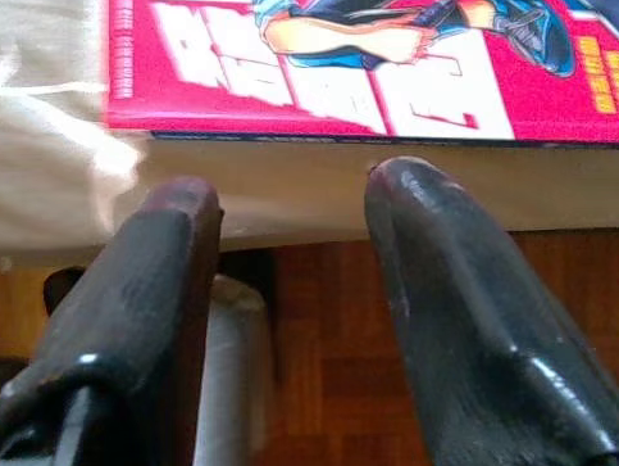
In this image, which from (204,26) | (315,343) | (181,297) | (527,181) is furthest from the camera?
(315,343)

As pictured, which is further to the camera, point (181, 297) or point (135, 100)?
point (135, 100)

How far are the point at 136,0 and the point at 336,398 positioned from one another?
0.760 metres

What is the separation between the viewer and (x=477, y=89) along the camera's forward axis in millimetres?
205

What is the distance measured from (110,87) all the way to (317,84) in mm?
84

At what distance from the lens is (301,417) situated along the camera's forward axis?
33.97 inches

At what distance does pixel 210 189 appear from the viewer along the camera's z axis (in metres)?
0.093

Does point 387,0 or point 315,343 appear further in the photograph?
point 315,343

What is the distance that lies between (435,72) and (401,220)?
0.143 metres

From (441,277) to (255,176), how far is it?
6.61 inches

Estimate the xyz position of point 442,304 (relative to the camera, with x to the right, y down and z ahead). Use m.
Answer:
(0.017, 0.009, 0.068)

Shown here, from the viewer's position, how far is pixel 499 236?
0.226 ft

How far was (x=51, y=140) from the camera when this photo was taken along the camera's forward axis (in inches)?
8.75

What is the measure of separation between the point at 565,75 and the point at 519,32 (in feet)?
0.080

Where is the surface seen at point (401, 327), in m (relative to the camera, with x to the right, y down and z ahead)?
(0.015, 0.015, 0.084)

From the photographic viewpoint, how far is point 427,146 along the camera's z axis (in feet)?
0.735

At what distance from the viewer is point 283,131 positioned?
0.671 feet

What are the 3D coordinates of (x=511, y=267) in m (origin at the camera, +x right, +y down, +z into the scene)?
(0.025, 0.004, 0.064)

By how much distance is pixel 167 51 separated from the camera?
0.202 m

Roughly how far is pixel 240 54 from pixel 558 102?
4.97 inches

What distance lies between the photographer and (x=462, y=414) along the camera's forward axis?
0.065m

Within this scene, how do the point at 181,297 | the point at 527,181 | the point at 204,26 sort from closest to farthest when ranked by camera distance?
the point at 181,297, the point at 204,26, the point at 527,181

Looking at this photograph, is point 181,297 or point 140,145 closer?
point 181,297
